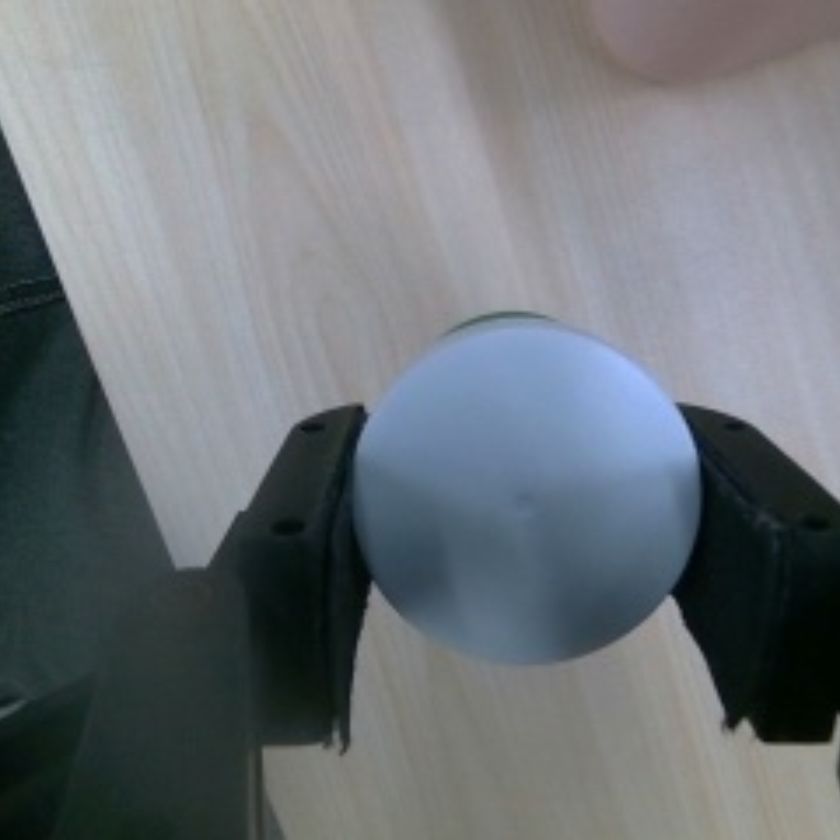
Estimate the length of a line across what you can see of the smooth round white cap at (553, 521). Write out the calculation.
Actual size ≈ 3.5 cm
Opposite edges: (406, 374), (646, 614)
Apparent size = sqrt((646 - 406)^2 + (614 - 374)^2) = 339 px
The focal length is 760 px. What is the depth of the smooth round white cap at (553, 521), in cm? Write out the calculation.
Distance from the camera = focal length * actual size / apparent size = 760 * 3.5 / 339 = 7.8 cm
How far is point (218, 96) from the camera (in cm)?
20.4
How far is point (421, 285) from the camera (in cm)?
20.8
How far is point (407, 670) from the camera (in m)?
0.234
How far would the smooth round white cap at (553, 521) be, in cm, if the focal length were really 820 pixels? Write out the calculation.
Distance from the camera = focal length * actual size / apparent size = 820 * 3.5 / 339 = 8.5 cm
